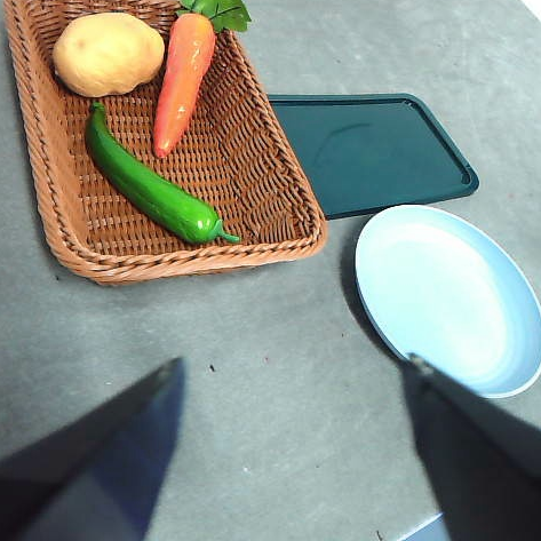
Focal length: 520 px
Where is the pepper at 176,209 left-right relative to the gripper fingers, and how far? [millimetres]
86 mm to the left

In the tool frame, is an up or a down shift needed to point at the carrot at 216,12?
Up

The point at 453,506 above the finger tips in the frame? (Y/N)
N

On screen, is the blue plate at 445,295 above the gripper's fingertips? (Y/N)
Y

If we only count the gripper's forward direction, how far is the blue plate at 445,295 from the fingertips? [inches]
13.5 in

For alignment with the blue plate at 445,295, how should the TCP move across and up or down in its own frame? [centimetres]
14.0 cm to the right / 12.5 cm down

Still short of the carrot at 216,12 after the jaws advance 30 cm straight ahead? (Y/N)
Y

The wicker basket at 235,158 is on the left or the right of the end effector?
Left

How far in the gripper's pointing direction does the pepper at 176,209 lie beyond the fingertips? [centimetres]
25.8 cm

